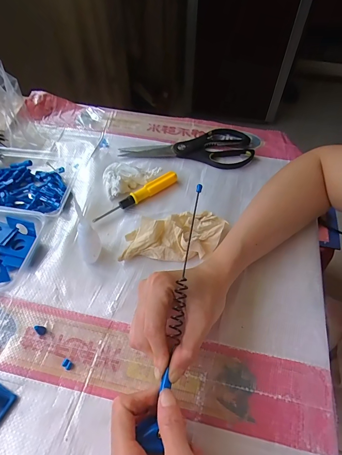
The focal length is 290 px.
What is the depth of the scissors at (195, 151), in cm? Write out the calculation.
Opposite edges: (119, 149), (254, 149)
Real size parallel to the image plane ≈ 23.2 cm
Size in the image = 254 - 119 = 135 px
Distance from the camera = focal length × real size / size in the image = 290 × 23.2 / 135 = 49.8 cm
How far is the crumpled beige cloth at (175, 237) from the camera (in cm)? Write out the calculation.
Opposite edges: (124, 237), (225, 233)
Real size parallel to the image plane ≈ 13.3 cm
Size in the image = √((225 - 124)² + (237 - 233)²) = 101 px
Distance from the camera = focal length × real size / size in the image = 290 × 13.3 / 101 = 38.2 cm
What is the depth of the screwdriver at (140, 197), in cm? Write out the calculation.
Opposite edges: (92, 221), (176, 175)
Real size parallel to the image plane ≈ 14.2 cm
Size in the image = √((176 - 92)² + (221 - 175)²) = 96 px
Distance from the camera = focal length × real size / size in the image = 290 × 14.2 / 96 = 42.9 cm
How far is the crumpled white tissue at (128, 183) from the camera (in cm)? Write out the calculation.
Opposite edges: (107, 196), (161, 168)
Real size parallel to the image plane ≈ 9.4 cm
Size in the image = √((161 - 107)² + (196 - 168)²) = 61 px
Distance from the camera = focal length × real size / size in the image = 290 × 9.4 / 61 = 44.7 cm
